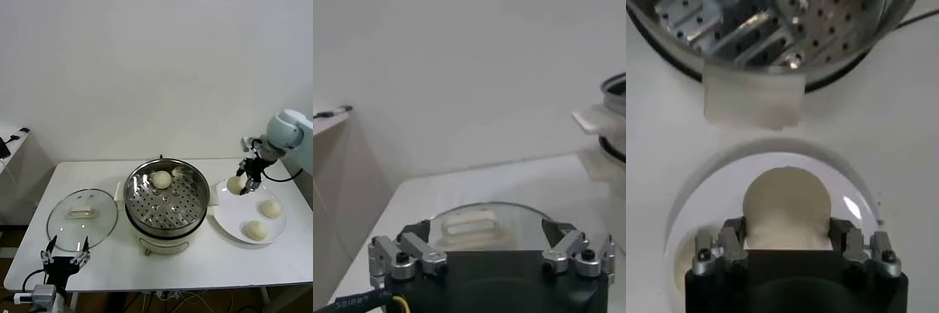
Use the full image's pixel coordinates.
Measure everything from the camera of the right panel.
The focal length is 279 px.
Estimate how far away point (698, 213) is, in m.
0.389
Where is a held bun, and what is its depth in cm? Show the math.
Location: (787, 206)
Edges: (742, 208), (831, 208)
Span in pixels = 831 − 742 = 89 px
Real span ≈ 7.3 cm
Distance = focal length × real span ÷ span in pixels = 279 × 7.3 ÷ 89 = 22.9 cm
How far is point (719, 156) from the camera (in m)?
0.419
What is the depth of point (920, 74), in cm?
47.3
